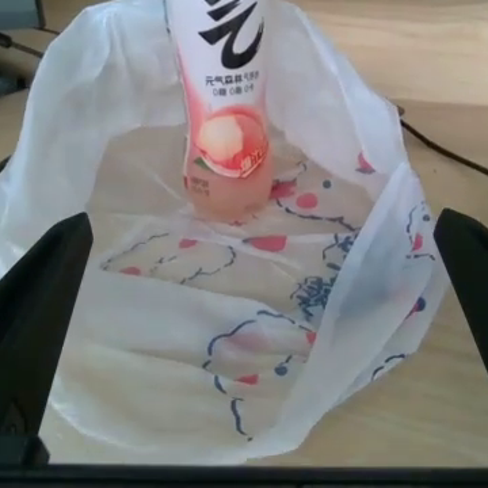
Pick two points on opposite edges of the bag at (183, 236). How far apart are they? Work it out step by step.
Actual span ≈ 24.1 cm
Opposite edges: (14, 155), (415, 349)
Span in pixels = √((415 − 14)² + (349 − 155)²) = 445 px
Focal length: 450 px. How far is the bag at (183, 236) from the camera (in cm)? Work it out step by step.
Depth = focal length × actual span / span in pixels = 450 × 24.1 / 445 = 24.4 cm
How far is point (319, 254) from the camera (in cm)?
29.0
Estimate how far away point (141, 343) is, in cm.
23.2
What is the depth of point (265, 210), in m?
0.335
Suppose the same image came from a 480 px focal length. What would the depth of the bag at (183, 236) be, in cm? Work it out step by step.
Depth = focal length × actual span / span in pixels = 480 × 24.1 / 445 = 26.0 cm
